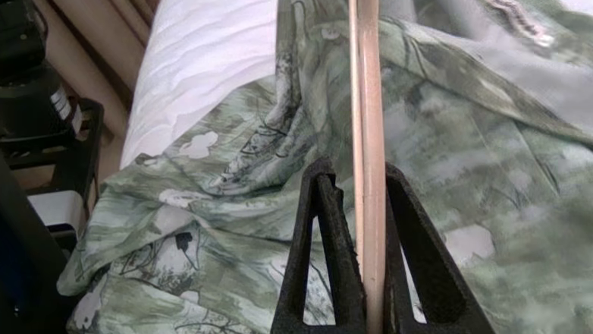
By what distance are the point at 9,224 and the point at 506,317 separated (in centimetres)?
37.9

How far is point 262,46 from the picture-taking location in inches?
23.80

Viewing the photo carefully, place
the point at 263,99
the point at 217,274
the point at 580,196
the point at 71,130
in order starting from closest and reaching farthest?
the point at 580,196, the point at 217,274, the point at 263,99, the point at 71,130

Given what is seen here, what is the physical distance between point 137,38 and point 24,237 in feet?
4.612

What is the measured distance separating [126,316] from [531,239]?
0.290 metres

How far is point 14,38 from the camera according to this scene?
0.599 m

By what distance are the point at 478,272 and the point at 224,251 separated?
191 mm

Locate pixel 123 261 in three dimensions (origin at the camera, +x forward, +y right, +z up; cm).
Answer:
(40.5, -14.5, -7.9)

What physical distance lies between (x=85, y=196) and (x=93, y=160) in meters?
0.078

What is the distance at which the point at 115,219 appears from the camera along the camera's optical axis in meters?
0.431

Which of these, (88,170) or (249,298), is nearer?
(249,298)

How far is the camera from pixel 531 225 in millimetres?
278

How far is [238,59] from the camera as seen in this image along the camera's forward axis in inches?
23.83

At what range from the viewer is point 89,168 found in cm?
63.8

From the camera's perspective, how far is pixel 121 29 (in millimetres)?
1648

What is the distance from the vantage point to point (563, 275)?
0.255 metres

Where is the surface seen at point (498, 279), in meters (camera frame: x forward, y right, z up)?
(0.268, 0.116, -0.065)

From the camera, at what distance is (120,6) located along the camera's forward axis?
162.6 cm

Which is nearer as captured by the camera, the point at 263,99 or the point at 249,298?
the point at 249,298

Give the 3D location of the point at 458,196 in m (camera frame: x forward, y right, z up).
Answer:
(0.308, 0.105, -0.019)

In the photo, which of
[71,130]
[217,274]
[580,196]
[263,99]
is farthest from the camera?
[71,130]

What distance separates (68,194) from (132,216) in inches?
7.59

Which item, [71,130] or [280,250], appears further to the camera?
[71,130]
